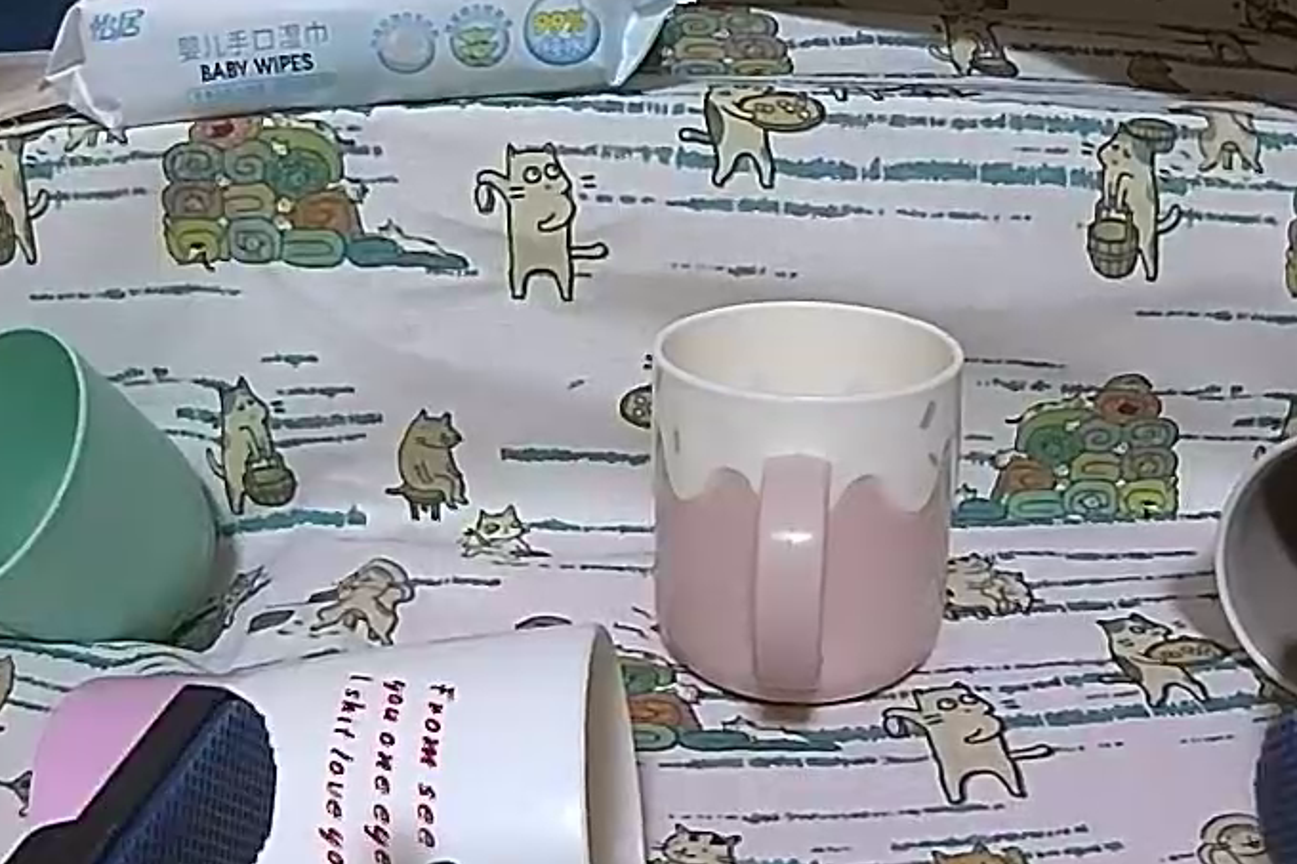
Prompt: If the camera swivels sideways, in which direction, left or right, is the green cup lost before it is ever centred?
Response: right

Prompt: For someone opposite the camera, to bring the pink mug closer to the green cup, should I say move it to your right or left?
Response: right

